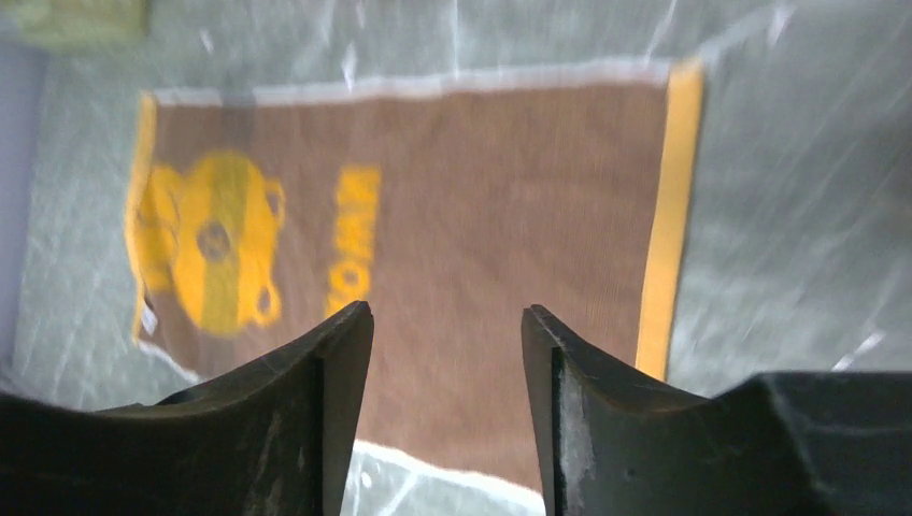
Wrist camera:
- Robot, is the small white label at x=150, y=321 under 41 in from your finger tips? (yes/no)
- yes
